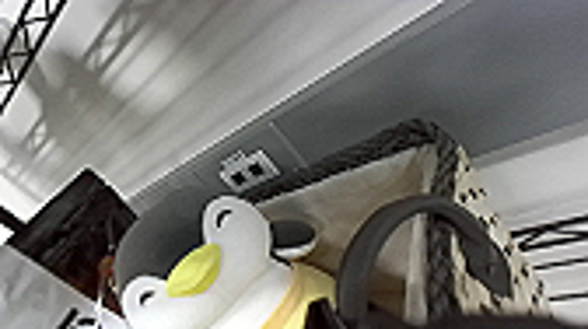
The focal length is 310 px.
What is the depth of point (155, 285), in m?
0.191
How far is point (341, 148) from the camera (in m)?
0.310
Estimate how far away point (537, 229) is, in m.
0.299
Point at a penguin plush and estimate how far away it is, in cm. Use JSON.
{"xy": [208, 274], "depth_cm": 19.0}
